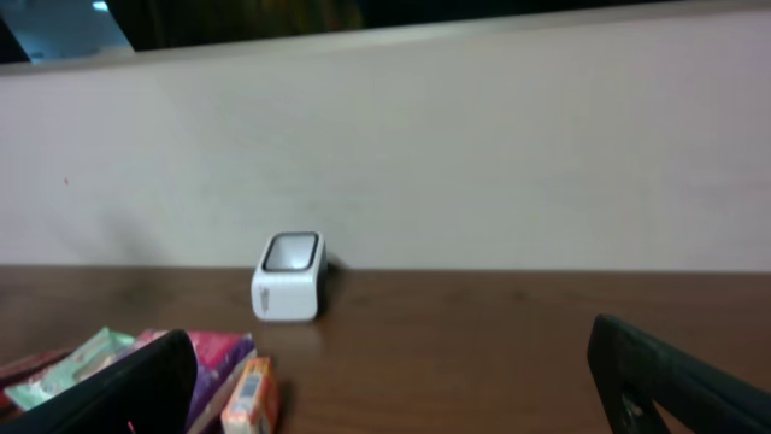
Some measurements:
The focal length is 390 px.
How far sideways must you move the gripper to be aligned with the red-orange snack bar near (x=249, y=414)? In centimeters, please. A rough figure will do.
left: 10
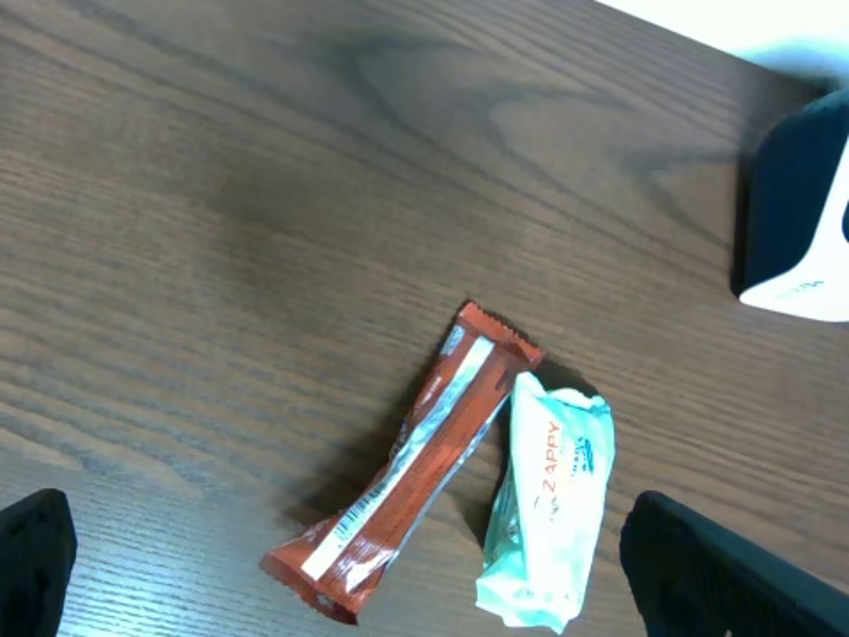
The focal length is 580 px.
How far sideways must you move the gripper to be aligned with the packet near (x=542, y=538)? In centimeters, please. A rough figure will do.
right: 9
